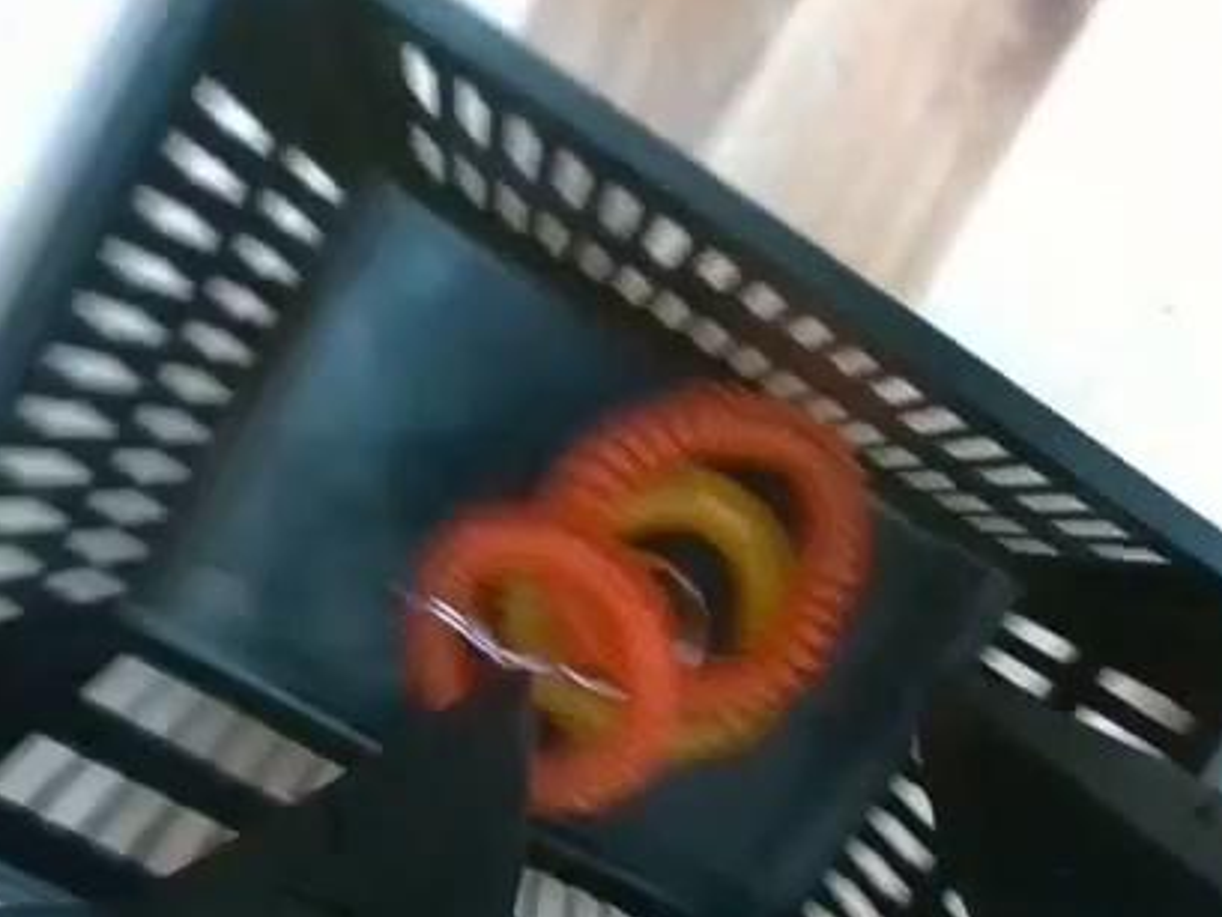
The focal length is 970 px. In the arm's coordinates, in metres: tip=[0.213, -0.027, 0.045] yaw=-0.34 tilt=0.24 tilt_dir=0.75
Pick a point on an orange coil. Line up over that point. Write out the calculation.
Orange coil: at (497, 548)
Where the gripper would land: (679, 614)
Gap right in the picture: about -0.028 m
Gap up in the picture: about 0.014 m
Picture right, in the arm's axes = (cos(yaw), sin(yaw)) = (cos(-0.34), sin(-0.34)) = (0.943, -0.333)
Picture up, in the arm's axes = (-sin(yaw), cos(yaw)) = (0.333, 0.943)
Move = gap right * picture right + gap up * picture up = -0.028 * (0.943, -0.333) + 0.014 * (0.333, 0.943) = (-0.022, 0.023) m
New position = tip + move = (0.213, -0.027) + (-0.022, 0.023) = (0.191, -0.004) m
Distance to move = sqrt((-0.022)^2 + 0.023^2) = 0.032 m
Already lined up (within 0.02 m)? 0.032 >= 0.02, so no
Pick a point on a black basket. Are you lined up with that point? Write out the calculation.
Black basket: at (389, 261)
Where the gripper would land: (679, 614)
Gap right in the picture: about -0.046 m
Gap up in the picture: about 0.058 m
Picture right, in the arm's axes = (cos(yaw), sin(yaw)) = (cos(-0.34), sin(-0.34)) = (0.943, -0.333)
Picture up, in the arm's axes = (-sin(yaw), cos(yaw)) = (0.333, 0.943)
Move = gap right * picture right + gap up * picture up = -0.046 * (0.943, -0.333) + 0.058 * (0.333, 0.943) = (-0.024, 0.070) m
New position = tip + move = (0.213, -0.027) + (-0.024, 0.070) = (0.189, 0.043) m
Distance to move = sqrt((-0.024)^2 + 0.070^2) = 0.074 m
Lined up (within 0.02 m)? 0.074 >= 0.02, so no
